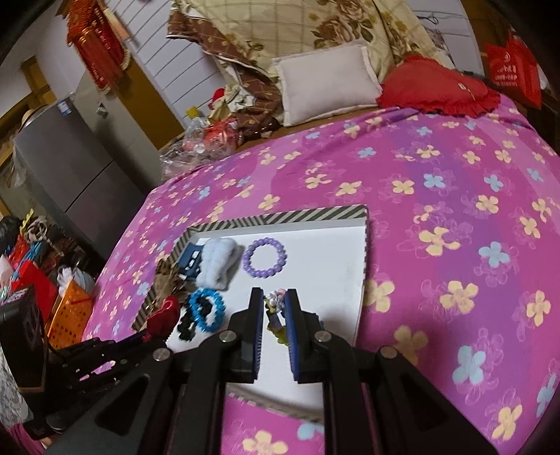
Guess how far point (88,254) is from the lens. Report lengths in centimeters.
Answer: About 103.3 centimeters.
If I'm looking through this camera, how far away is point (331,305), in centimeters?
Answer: About 20.9 centimeters.
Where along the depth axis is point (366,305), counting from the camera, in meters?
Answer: About 0.192 meters.
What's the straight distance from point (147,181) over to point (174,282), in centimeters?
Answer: About 174.2 centimeters.
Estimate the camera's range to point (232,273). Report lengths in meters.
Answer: About 0.310 meters.
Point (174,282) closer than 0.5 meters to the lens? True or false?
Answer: True.
